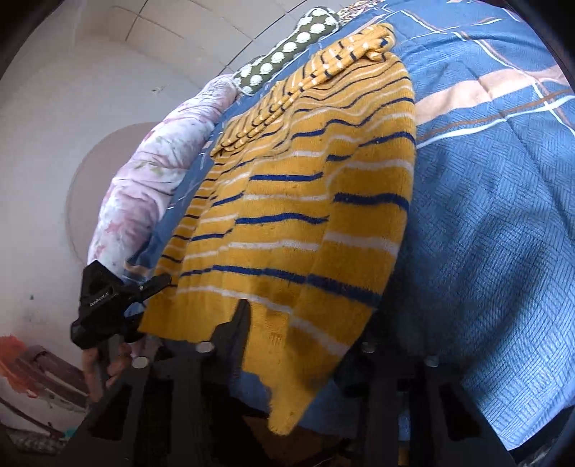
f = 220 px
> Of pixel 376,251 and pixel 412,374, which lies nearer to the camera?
That would be pixel 412,374.
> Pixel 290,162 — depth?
Close to 172 millimetres.
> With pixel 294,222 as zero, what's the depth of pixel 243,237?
by 29 millimetres
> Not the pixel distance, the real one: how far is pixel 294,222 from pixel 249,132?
Looks like 270 millimetres.
